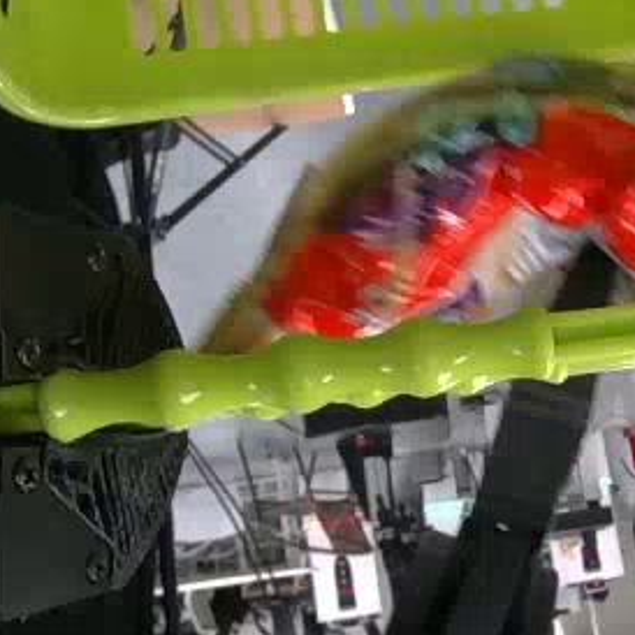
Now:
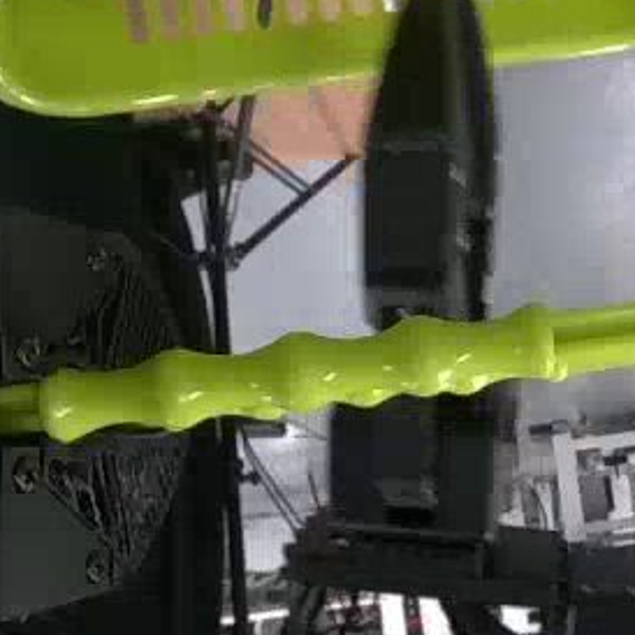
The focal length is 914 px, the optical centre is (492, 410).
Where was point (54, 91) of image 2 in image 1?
moved
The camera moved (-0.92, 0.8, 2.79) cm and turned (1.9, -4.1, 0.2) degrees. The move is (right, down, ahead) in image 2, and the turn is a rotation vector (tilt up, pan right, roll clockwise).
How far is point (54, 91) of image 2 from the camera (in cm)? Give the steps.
Match in image 1: it moved, so can't triangulate
Estimated depth ≈ 32.3 cm
